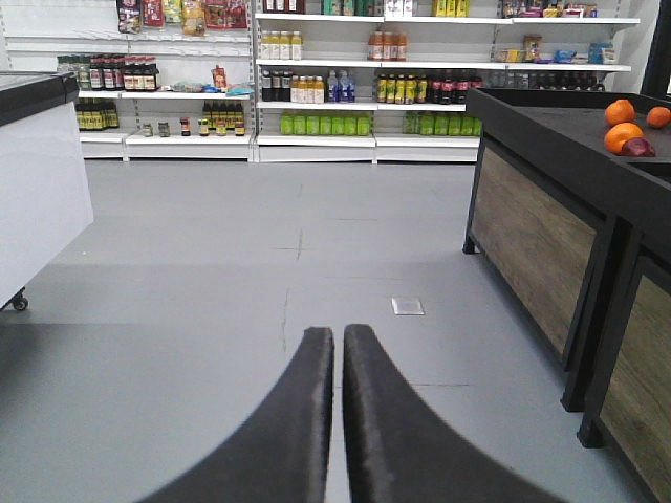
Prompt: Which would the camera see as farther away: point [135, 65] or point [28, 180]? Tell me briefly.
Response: Of the two, point [135, 65] and point [28, 180], the farther is point [135, 65].

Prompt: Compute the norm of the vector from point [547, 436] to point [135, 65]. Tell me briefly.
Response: The direct distance between point [547, 436] and point [135, 65] works out to 11.8 feet.

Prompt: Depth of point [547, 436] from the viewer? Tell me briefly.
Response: The camera sees point [547, 436] at a depth of 4.6 feet.

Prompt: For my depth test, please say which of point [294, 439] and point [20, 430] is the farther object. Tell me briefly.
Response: Seen from the camera, of point [294, 439] and point [20, 430] the further one is point [20, 430].

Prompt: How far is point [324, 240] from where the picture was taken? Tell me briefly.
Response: Along the camera's viewing axis, point [324, 240] is 8.5 feet out.

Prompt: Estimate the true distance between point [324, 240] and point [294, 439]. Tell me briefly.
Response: The real-world distance between point [324, 240] and point [294, 439] is approximately 8.3 feet.

